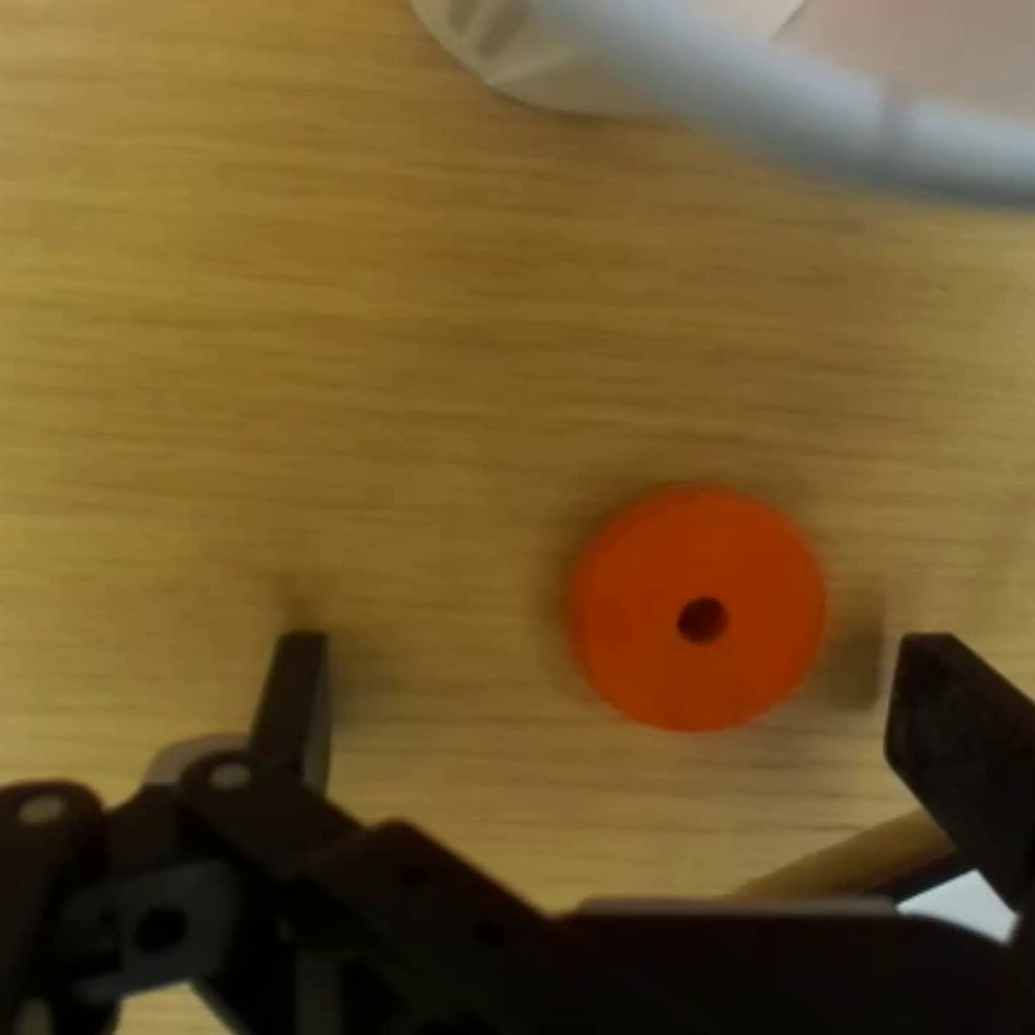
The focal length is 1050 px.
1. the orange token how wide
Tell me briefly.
Just about 36 mm.
